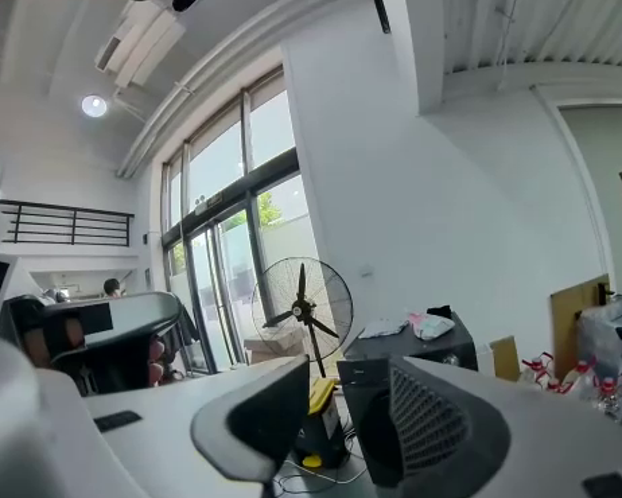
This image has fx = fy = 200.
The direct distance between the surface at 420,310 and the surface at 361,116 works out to 2.02 meters.
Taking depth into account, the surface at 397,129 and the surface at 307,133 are 1.02 meters apart.
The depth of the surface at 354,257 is 1.87 meters.
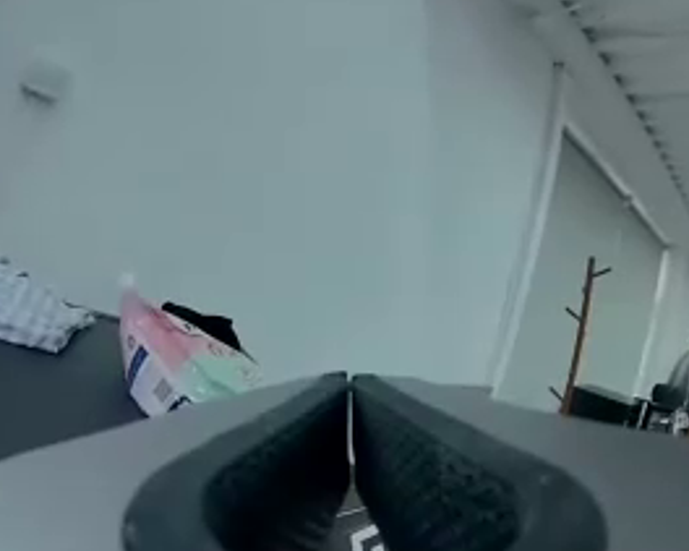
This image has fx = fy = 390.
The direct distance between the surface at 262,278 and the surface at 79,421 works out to 0.90 meters.
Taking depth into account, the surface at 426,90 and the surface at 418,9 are 0.35 meters apart.
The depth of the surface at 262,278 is 1.25 meters.
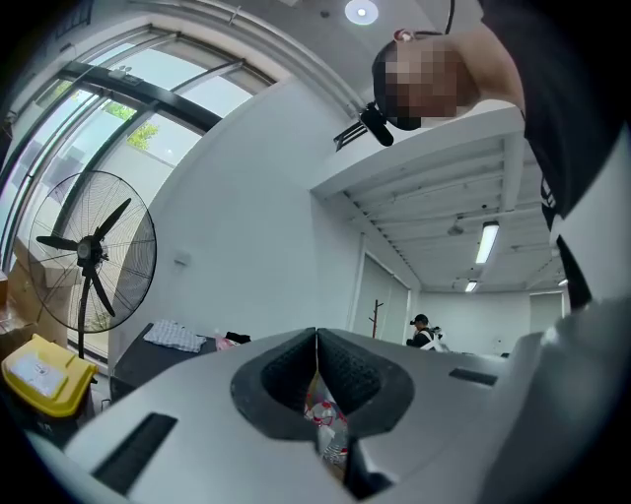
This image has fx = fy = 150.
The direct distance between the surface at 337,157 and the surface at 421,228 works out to 2.04 meters.
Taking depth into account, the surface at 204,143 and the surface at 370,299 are 3.52 meters apart.
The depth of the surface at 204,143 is 1.05 meters.
